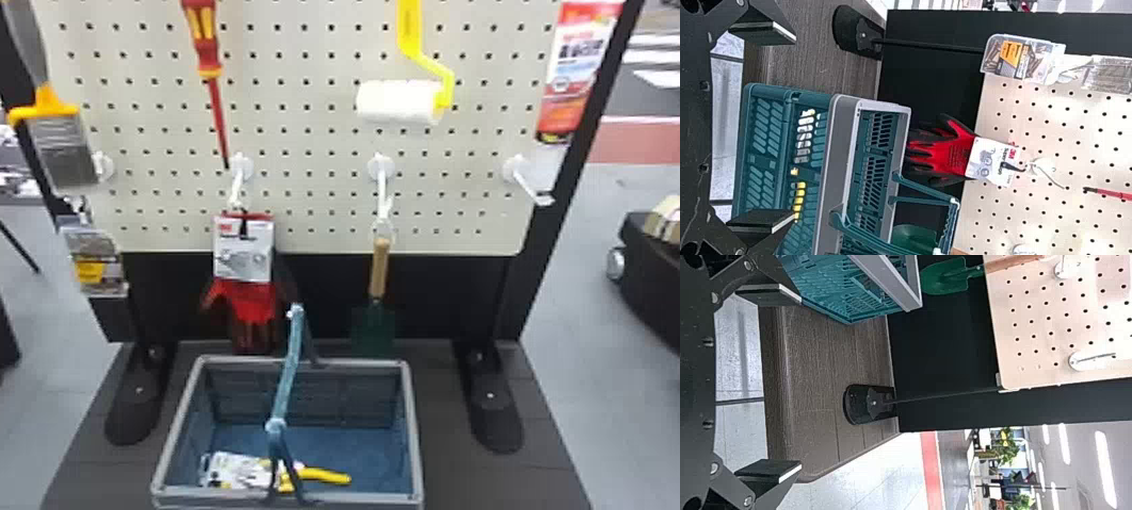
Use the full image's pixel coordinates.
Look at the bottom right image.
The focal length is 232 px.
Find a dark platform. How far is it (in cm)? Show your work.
Pixel: (819, 372)
Edges: (826, 319), (834, 469)
Span in pixels = √((834 - 826)² + (469 - 319)²) = 150 px
True span ≈ 25.4 cm
Depth = focal length · true span / span in pixels = 232 · 25.4 / 150 = 39.3 cm
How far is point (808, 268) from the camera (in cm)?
27.3
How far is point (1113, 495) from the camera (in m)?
2.73
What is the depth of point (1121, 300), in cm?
39.3
